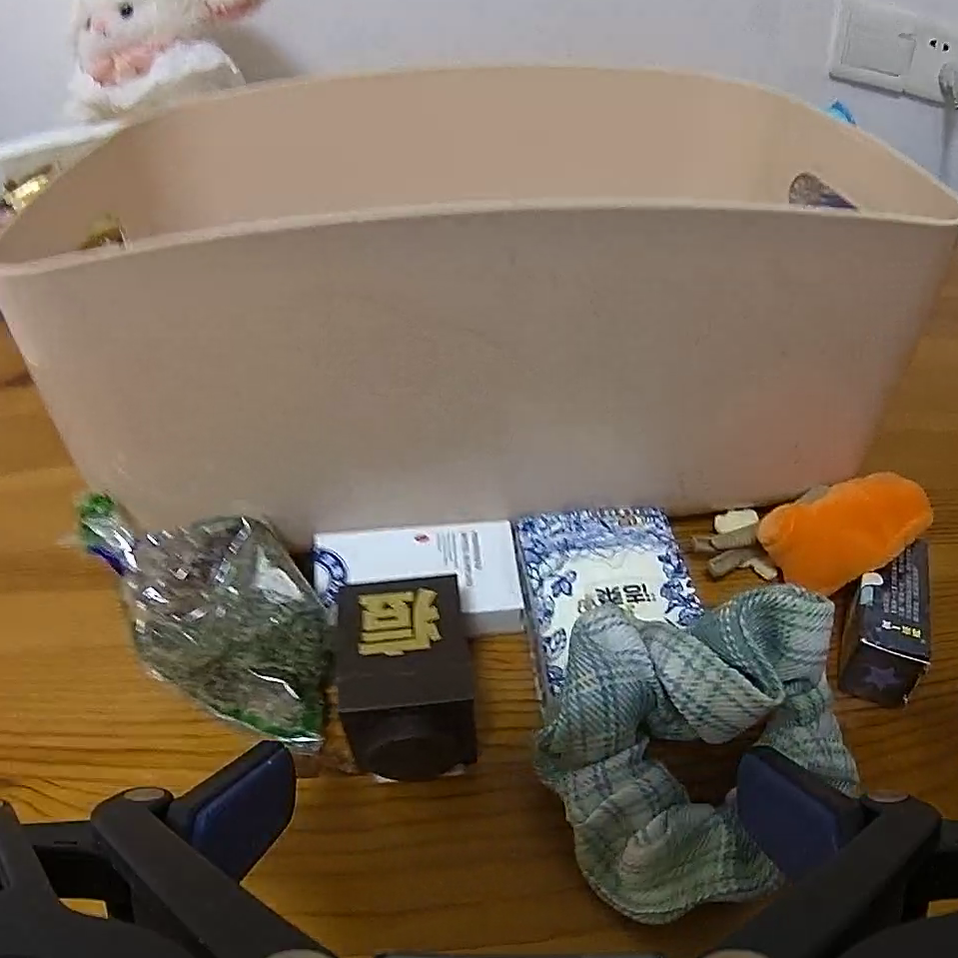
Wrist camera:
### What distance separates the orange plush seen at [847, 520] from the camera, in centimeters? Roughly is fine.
21 cm

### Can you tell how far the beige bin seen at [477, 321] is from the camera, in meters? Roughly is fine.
0.18 m

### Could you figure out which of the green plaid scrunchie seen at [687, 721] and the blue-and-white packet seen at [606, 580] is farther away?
The blue-and-white packet

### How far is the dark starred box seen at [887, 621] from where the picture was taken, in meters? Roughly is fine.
0.19 m

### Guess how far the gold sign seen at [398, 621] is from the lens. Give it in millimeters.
183 mm

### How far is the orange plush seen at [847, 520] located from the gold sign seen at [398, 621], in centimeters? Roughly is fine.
13 cm

